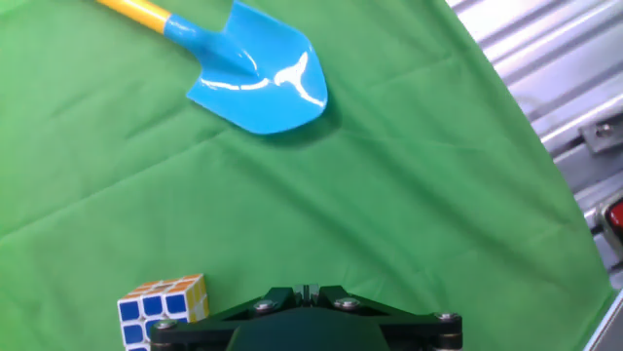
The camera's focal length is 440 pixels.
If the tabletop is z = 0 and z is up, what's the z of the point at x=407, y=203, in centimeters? 0 centimeters
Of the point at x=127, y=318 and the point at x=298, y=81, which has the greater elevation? the point at x=127, y=318
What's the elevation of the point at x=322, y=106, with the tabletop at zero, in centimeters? 2 centimeters
